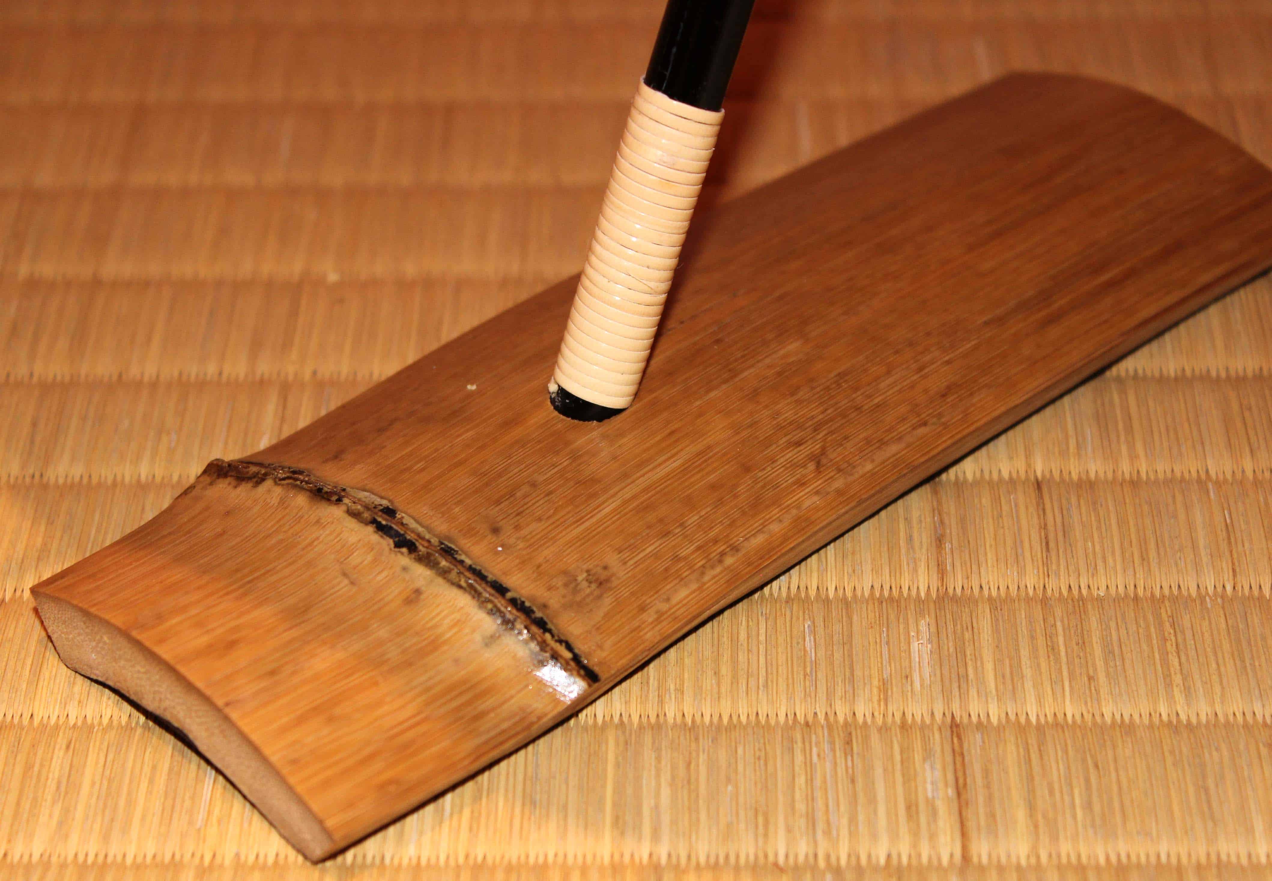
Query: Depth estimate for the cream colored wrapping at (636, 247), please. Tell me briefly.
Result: In this image, the depth of the cream colored wrapping at (636, 247) is roughly 16.7 cm.
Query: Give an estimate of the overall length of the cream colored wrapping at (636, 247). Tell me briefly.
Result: Along its longest axis, the cream colored wrapping at (636, 247) measures 2.7 cm.
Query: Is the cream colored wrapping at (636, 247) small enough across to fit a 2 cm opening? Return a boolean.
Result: True
